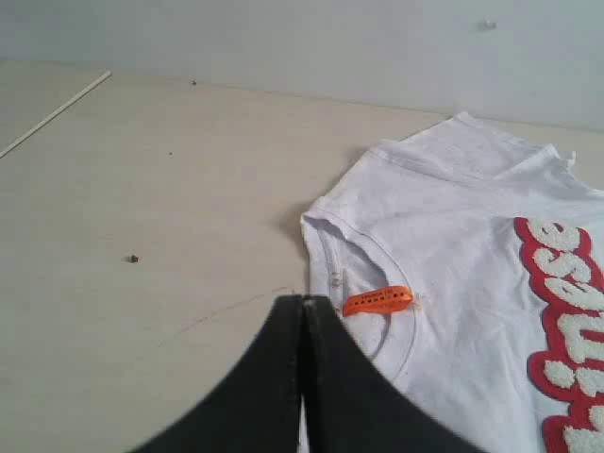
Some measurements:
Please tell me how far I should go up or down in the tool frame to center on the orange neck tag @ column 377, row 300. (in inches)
down 4.4 in
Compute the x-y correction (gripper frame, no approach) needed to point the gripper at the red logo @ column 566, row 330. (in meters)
right 0.193 m / down 0.134 m
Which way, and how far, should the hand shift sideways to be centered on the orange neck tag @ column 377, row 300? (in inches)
right 2.2 in
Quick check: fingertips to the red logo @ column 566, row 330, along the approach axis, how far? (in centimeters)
18.9 cm
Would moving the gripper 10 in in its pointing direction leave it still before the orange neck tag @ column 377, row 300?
no
